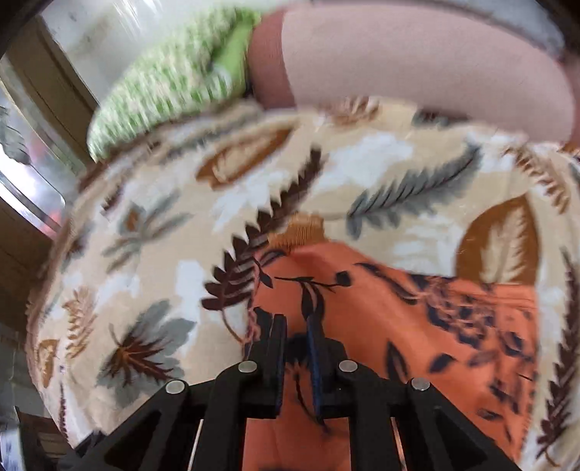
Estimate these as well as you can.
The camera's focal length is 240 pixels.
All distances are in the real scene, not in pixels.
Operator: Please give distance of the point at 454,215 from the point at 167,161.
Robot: 45.7 centimeters
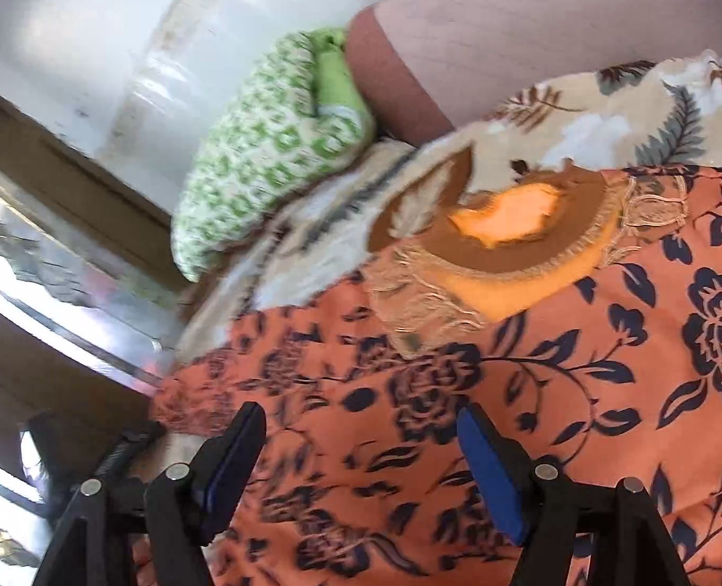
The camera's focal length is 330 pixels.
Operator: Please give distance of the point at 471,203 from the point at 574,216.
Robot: 10.2 centimeters
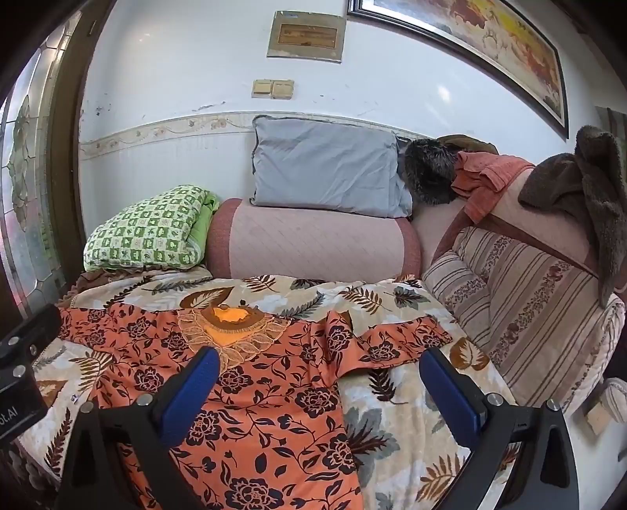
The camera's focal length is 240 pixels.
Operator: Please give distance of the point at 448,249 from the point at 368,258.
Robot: 35.4 centimeters
